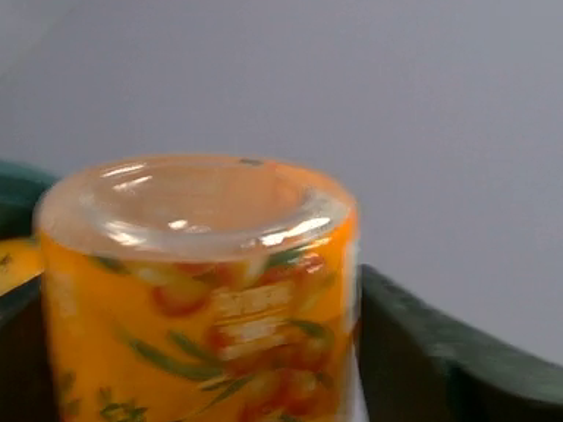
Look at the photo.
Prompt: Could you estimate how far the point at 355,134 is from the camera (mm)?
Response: About 460 millimetres.

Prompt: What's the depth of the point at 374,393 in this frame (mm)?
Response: Depth: 125 millimetres.

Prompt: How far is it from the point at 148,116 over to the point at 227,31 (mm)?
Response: Looks like 101 millimetres.

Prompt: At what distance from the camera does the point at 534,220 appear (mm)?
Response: About 428 millimetres from the camera.

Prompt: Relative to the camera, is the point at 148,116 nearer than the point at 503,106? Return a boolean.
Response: False

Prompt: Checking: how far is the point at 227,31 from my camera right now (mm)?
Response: Looks like 480 millimetres.

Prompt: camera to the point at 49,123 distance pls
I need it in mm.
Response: The camera is 521 millimetres from the point at 49,123.

